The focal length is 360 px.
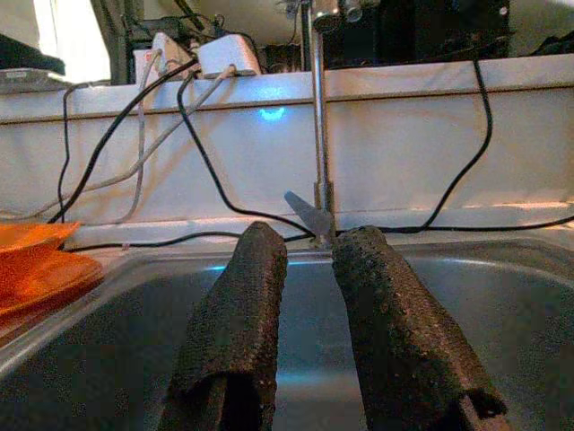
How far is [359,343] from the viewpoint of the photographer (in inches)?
3.25

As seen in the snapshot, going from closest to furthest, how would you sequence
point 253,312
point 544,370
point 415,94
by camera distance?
1. point 253,312
2. point 544,370
3. point 415,94

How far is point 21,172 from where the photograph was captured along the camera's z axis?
0.536 m

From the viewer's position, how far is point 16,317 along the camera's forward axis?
31.6 centimetres

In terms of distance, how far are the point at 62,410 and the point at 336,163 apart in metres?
0.407

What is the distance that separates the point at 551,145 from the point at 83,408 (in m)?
0.622

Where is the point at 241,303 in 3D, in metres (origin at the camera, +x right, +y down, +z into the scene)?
(-0.008, 0.018, 0.068)

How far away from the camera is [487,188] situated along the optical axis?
511 millimetres

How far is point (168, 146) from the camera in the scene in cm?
50.9

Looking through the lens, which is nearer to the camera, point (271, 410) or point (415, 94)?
point (271, 410)

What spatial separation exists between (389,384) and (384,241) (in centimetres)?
3.7

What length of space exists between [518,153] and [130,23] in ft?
1.974

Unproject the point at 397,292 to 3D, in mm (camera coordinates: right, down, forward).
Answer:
(22, 17, 71)

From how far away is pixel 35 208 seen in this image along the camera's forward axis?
1.780ft

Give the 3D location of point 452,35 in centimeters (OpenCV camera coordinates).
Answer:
(23.4, -24.3, 50.7)

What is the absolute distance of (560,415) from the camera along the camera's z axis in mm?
329

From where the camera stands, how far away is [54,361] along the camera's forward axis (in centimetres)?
28.7

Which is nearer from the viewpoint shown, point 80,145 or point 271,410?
point 271,410

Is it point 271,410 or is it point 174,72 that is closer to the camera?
point 271,410

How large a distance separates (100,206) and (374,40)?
48.5 cm

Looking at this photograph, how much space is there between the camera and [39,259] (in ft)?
1.203

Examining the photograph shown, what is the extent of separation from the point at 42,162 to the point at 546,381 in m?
0.678

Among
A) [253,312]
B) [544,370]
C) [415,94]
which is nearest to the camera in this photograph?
[253,312]
